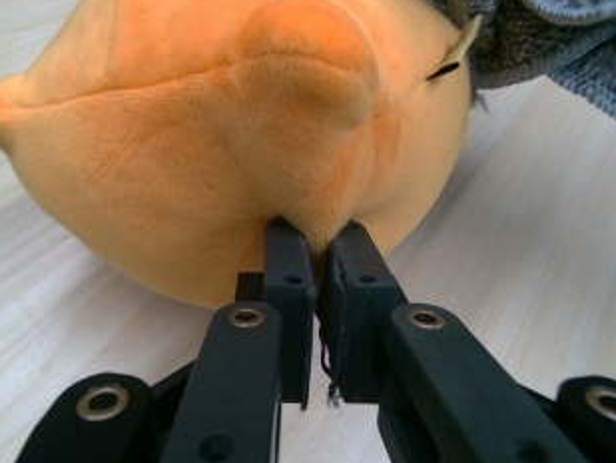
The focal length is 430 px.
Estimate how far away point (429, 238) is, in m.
0.20
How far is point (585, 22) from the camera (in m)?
0.11
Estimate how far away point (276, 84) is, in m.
0.08
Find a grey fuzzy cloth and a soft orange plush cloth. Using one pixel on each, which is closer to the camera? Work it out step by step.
Grey fuzzy cloth: pixel (609, 40), depth: about 11.6 cm
Soft orange plush cloth: pixel (214, 110), depth: about 8.8 cm
Comparison: 8.8 < 11.6
Closer to the camera: soft orange plush cloth
